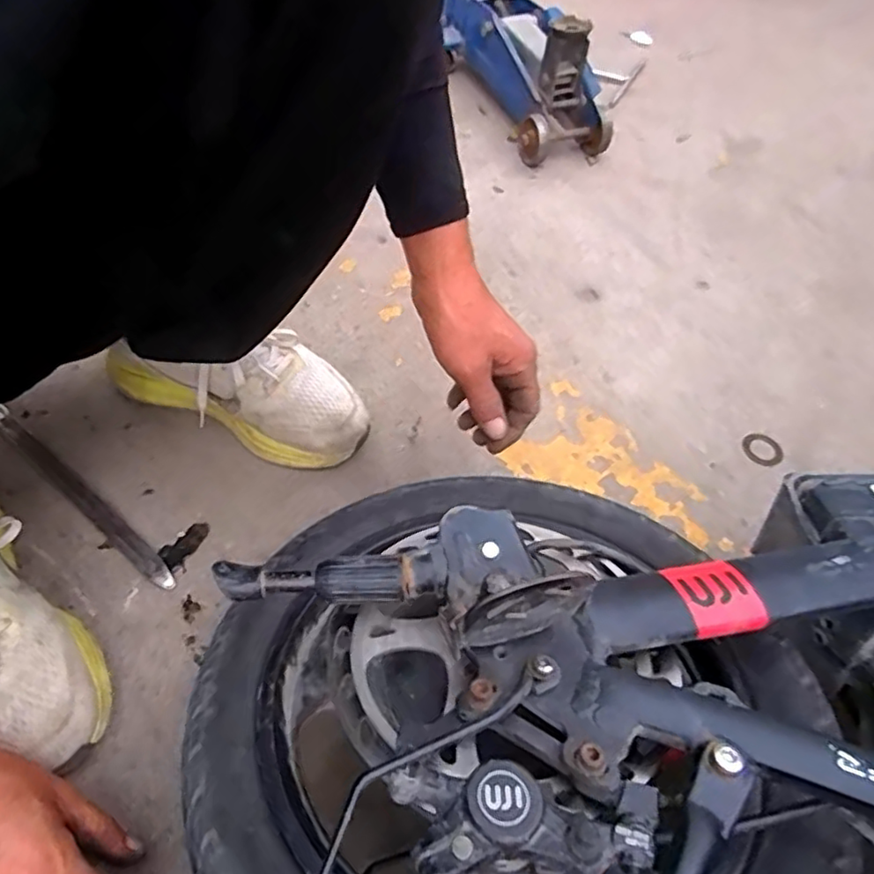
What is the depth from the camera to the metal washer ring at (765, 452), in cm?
59.5
